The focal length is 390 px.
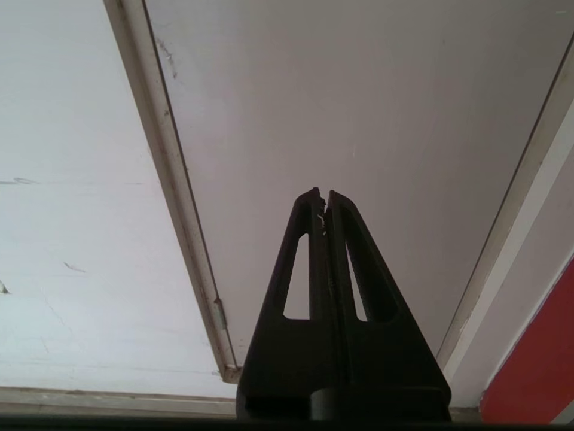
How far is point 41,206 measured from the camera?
662mm

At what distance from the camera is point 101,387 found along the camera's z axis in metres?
1.14

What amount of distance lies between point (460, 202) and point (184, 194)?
45.2 cm

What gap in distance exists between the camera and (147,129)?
1.823ft

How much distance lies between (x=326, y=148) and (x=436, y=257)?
31.0 centimetres

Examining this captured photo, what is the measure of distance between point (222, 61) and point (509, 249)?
55.4 cm

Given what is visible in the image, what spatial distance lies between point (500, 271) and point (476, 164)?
0.24 meters

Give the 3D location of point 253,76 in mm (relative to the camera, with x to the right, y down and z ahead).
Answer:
(-43, -182, 516)

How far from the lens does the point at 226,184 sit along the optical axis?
2.094 feet

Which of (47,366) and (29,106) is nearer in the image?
(29,106)

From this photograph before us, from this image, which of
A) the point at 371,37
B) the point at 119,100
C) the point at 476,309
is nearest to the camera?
the point at 371,37

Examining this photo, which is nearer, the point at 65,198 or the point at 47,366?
the point at 65,198

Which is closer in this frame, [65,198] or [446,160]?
[446,160]

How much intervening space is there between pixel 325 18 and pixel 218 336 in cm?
73.7

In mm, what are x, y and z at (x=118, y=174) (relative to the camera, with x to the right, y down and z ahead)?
(-258, -63, 603)

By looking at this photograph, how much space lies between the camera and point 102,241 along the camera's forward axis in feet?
2.32

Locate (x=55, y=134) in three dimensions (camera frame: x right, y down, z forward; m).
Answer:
(-0.331, -0.116, 0.564)

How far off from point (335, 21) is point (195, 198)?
13.82 inches

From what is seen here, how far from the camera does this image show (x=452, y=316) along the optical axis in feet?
2.73

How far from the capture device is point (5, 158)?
1.970ft

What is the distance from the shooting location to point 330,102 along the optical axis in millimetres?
533

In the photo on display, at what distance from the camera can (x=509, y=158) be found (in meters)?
0.57

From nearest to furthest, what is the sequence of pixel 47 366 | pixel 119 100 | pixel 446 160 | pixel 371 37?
pixel 371 37 → pixel 119 100 → pixel 446 160 → pixel 47 366
